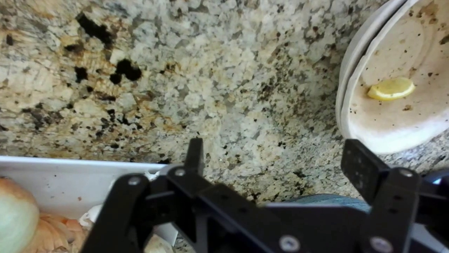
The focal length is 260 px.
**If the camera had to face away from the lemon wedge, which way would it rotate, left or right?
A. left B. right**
A

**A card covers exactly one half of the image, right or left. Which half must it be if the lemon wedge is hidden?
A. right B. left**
A

